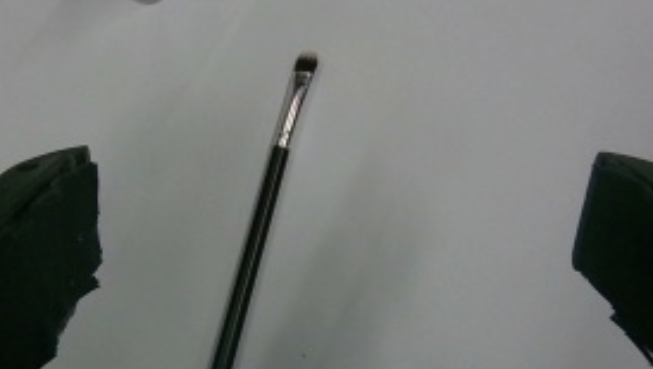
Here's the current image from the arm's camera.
How far into the scene is the brush near [265, 213], counting from the camera?
(A) 0.11 meters
(B) 0.21 meters
B
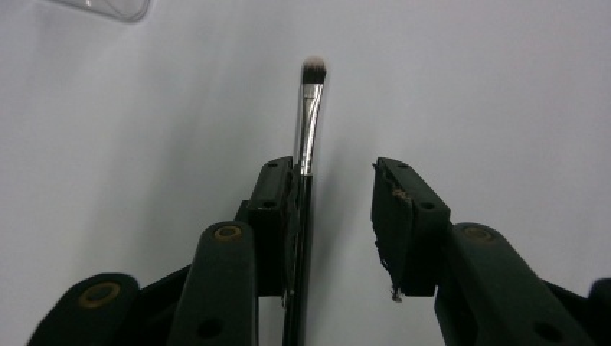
How far into the scene is the spot at [113, 278], counting from the camera?
(A) 0.02 meters
(B) 0.06 meters
(C) 0.04 meters
B
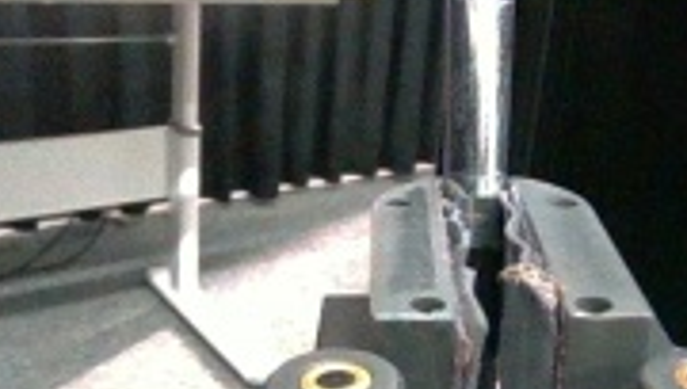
How far into the scene is the spot at [333, 78], counting from the camera?
(A) 2.46 meters
(B) 1.25 meters
A
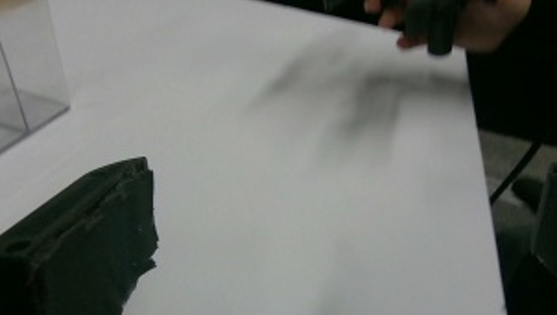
How far into the scene is the spot at [259, 192], counting from the camera?
(A) 0.26 meters
(B) 0.50 meters
A
